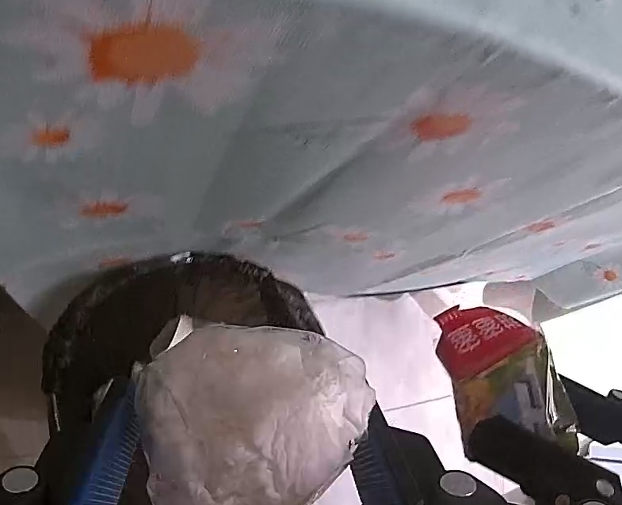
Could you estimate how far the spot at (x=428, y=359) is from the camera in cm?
about 115.4 cm
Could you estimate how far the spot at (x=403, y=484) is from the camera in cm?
about 8.0 cm
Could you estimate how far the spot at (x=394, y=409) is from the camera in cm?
about 108.7 cm
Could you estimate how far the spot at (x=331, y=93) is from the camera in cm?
about 13.6 cm
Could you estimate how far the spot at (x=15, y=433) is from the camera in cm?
about 72.8 cm
